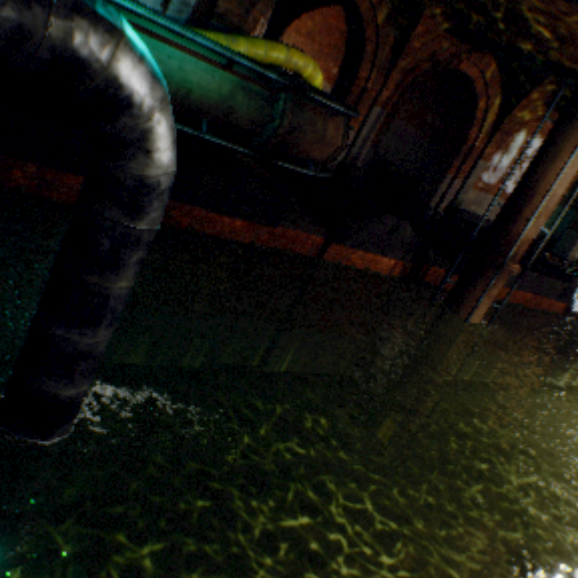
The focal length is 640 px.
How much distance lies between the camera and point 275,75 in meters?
8.69

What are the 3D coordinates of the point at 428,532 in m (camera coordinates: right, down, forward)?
(3.14, 5.52, 14.45)

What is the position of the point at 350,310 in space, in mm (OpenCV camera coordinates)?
(1517, 542, 15970)

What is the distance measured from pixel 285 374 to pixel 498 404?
10360 mm

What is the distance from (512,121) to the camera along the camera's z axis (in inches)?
730

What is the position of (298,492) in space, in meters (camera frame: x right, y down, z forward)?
(0.19, 4.26, 13.32)

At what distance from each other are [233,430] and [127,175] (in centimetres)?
1004

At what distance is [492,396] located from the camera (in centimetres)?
2265

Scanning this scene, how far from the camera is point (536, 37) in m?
11.9

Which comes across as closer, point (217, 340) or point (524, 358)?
point (217, 340)

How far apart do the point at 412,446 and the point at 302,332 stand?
15.9 feet

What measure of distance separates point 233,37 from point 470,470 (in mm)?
13195

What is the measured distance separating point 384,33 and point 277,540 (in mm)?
11136

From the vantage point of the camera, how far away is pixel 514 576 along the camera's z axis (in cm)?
1456

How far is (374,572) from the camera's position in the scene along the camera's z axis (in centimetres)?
1239

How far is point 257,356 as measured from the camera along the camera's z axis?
15.2 metres

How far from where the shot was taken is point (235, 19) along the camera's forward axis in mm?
12375

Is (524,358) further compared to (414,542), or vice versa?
(524,358)

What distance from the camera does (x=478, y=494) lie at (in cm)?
1716

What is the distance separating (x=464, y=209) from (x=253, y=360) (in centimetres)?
921
